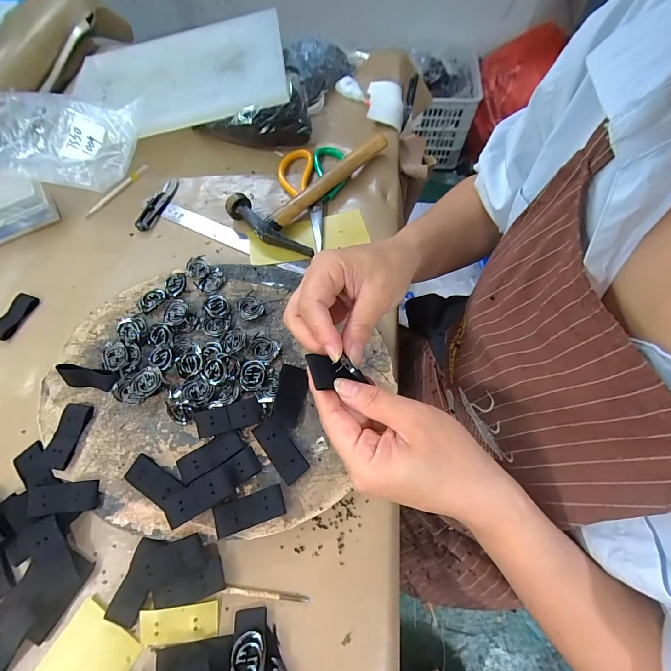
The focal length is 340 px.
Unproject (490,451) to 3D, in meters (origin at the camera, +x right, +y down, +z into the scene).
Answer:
(0.135, 0.101, 0.295)

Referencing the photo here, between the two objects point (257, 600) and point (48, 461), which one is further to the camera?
point (48, 461)

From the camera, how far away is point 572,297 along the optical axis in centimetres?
20.3

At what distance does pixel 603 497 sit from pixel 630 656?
0.323 ft

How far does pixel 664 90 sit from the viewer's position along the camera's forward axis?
0.517 feet

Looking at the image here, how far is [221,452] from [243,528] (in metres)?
0.068

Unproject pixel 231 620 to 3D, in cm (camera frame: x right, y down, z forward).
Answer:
(-8.6, 23.6, 28.1)

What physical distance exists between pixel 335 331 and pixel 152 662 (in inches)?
12.09

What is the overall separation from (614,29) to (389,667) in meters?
0.464

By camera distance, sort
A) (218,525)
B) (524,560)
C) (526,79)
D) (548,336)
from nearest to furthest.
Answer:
(524,560)
(548,336)
(218,525)
(526,79)

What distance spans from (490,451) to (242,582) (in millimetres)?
242

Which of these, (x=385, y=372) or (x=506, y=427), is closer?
(x=506, y=427)

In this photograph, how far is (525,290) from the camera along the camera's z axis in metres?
0.248

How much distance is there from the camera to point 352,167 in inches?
18.77

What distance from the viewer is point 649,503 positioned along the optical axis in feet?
0.572

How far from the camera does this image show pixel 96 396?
13.93 inches

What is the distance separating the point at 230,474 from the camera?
30.8cm

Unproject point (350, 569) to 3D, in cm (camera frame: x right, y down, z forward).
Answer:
(1.3, 20.2, 29.2)

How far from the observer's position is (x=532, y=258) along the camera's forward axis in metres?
0.244

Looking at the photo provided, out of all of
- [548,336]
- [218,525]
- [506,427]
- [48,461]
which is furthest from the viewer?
[48,461]

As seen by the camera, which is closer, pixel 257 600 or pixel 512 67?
pixel 257 600

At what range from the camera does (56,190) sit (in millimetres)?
486

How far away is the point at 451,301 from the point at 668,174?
14.01 inches
